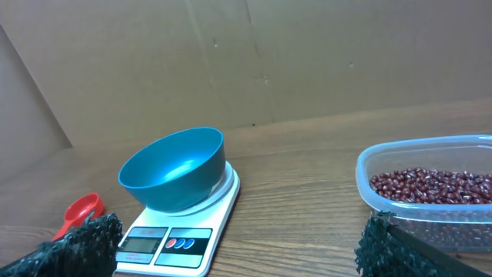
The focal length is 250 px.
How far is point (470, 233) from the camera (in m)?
0.213
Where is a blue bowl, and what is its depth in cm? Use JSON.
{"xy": [178, 152], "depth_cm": 46.6}
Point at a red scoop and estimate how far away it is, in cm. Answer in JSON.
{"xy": [89, 203], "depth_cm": 49.0}
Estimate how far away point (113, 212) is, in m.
0.475
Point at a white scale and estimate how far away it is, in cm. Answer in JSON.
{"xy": [167, 245], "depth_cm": 33.4}
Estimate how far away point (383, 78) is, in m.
0.523
